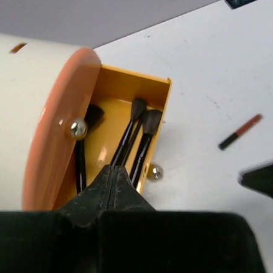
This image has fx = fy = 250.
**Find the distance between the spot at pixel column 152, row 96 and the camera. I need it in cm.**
about 33.9 centimeters

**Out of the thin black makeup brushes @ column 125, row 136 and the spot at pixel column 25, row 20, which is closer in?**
the thin black makeup brushes @ column 125, row 136

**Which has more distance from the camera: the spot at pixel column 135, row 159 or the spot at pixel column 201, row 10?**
the spot at pixel column 201, row 10

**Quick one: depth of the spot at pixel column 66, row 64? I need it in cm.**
about 22.3 centimeters

